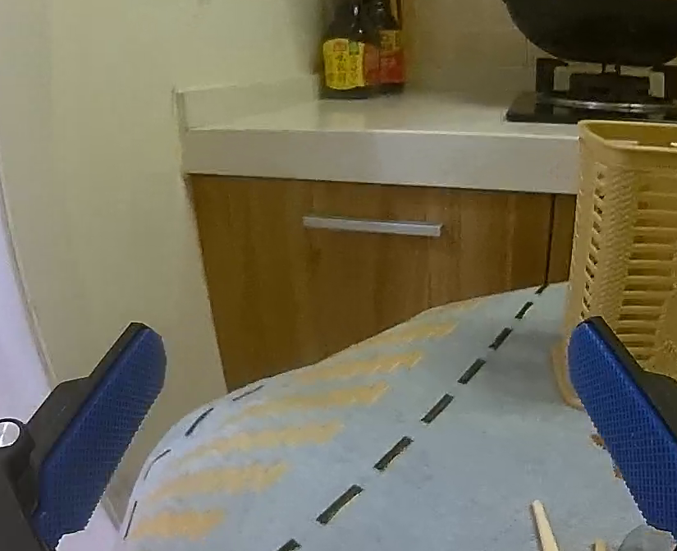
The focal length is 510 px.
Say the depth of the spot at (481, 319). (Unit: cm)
The z-distance from the camera to the spot at (481, 319) is 34.3 cm.
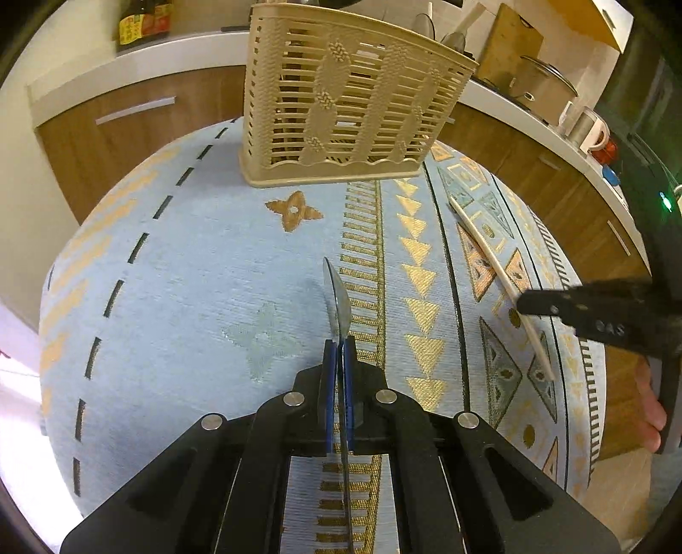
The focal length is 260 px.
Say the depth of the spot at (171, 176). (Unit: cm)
The z-distance from the camera to the spot at (171, 176) is 18.2 cm.
